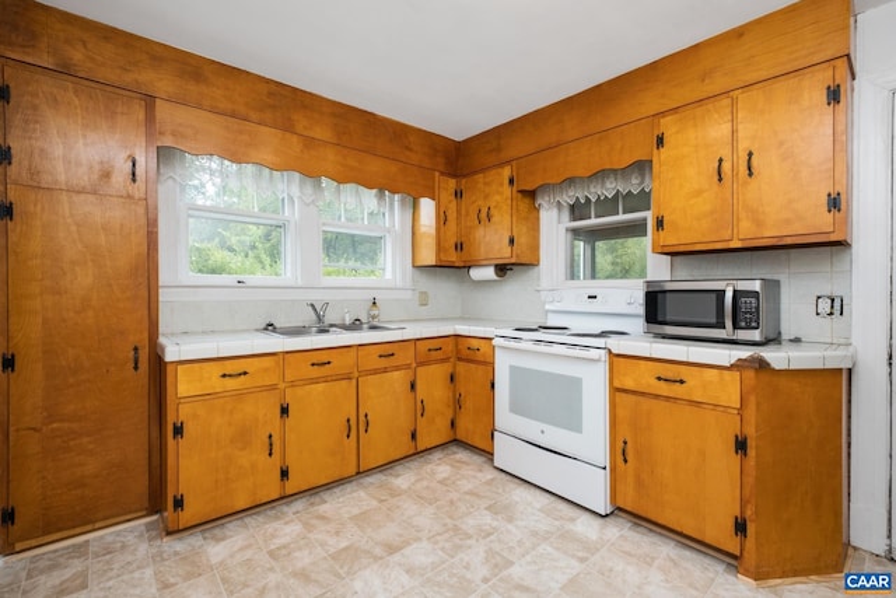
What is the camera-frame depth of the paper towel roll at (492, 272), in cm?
349.1
